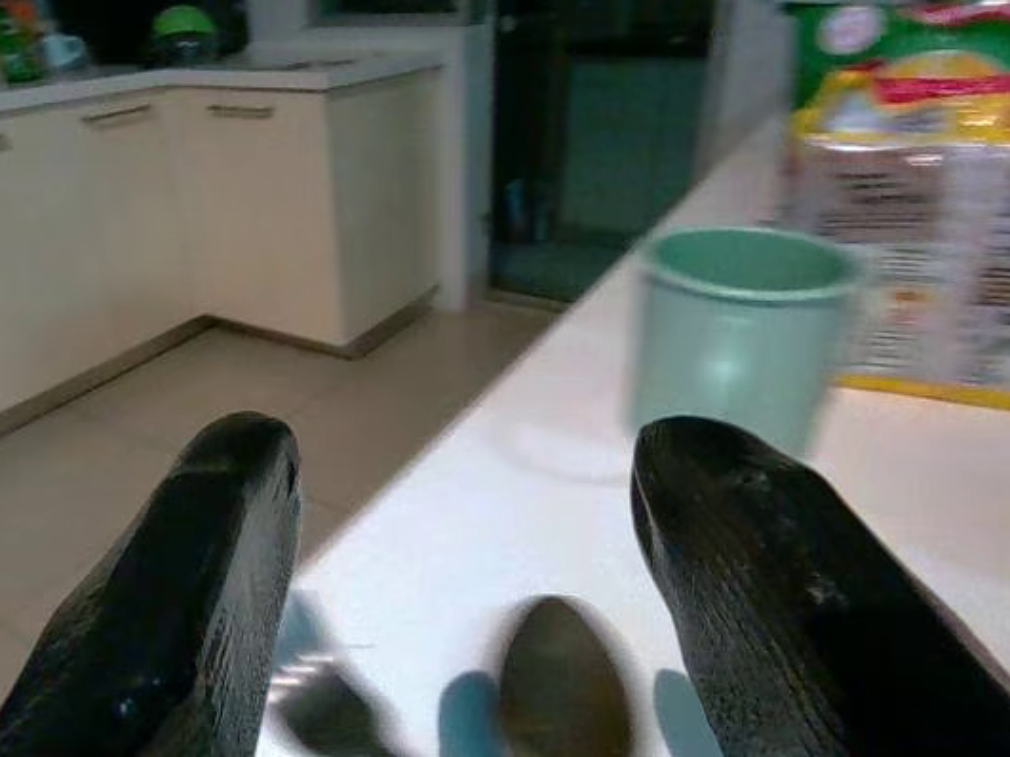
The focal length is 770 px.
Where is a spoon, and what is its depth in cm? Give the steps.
Position in the image: (563, 700)
Edges: (509, 750), (625, 692)
Span in pixels = √((625 − 509)² + (750 − 692)²) = 130 px
Actual span ≈ 3.4 cm
Distance from the camera = focal length × actual span ÷ span in pixels = 770 × 3.4 ÷ 130 = 20.1 cm
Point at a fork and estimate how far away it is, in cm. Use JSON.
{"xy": [326, 714], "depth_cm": 20.6}
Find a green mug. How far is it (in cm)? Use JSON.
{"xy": [748, 305], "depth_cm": 26.1}
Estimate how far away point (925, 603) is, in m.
0.06
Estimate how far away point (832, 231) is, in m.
0.33
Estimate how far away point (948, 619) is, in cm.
6.1
